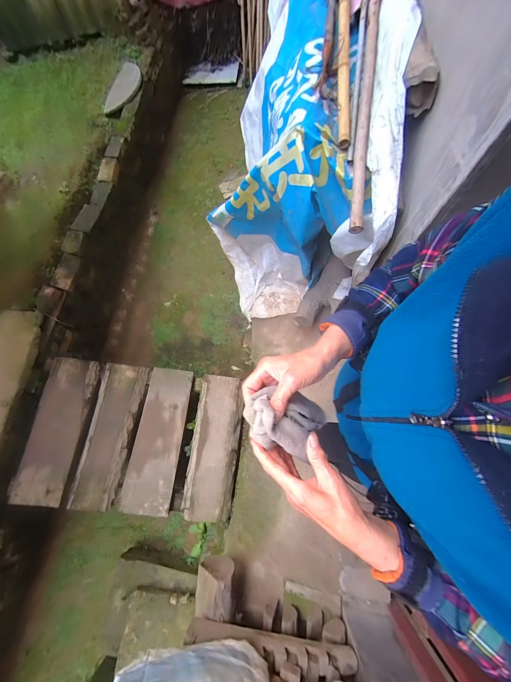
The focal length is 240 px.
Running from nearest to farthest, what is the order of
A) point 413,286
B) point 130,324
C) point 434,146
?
point 413,286 → point 434,146 → point 130,324

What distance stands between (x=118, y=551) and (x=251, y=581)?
0.888m

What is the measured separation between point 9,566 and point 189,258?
2.133 m

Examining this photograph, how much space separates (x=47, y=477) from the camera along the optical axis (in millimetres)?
1242

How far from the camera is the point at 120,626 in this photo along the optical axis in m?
1.199

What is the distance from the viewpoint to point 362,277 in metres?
0.953

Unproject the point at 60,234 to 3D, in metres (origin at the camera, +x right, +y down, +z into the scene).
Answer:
(-1.354, -0.735, 1.683)

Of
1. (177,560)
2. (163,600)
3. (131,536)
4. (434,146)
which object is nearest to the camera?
(434,146)

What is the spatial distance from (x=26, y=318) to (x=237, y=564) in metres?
1.743

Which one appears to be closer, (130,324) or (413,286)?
(413,286)

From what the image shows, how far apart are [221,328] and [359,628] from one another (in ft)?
5.102

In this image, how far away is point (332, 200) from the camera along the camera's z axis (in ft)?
2.835

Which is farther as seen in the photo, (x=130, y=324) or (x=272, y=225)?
(x=130, y=324)

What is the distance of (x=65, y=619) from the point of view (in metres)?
1.376

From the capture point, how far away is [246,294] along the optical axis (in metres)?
1.588

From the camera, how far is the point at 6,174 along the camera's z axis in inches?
69.93

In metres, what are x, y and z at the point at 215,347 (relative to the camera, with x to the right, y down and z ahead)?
(-0.276, 0.048, 1.679)

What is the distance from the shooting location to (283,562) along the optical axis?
1.102 meters

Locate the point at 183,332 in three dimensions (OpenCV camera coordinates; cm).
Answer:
(-53.6, -6.3, 179.9)

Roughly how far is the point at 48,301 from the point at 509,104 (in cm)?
198.8

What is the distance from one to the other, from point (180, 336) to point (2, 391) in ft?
3.239

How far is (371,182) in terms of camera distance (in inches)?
29.16

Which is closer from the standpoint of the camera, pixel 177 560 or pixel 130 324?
pixel 177 560
